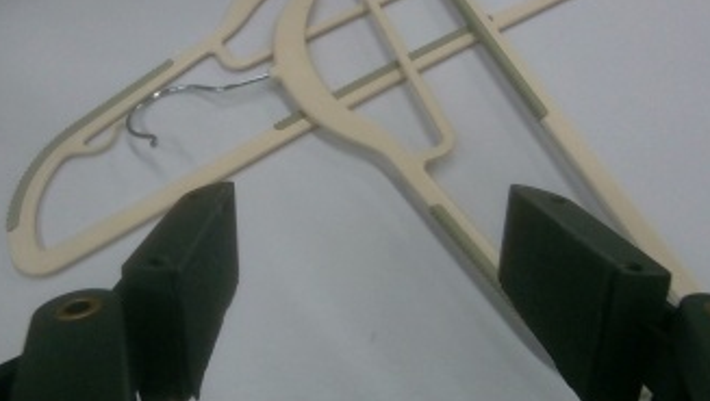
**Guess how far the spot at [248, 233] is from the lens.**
21.7 centimetres

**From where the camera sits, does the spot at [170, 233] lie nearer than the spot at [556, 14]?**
yes

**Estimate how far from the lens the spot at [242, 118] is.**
24.6 centimetres

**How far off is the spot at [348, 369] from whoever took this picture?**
19.3 centimetres

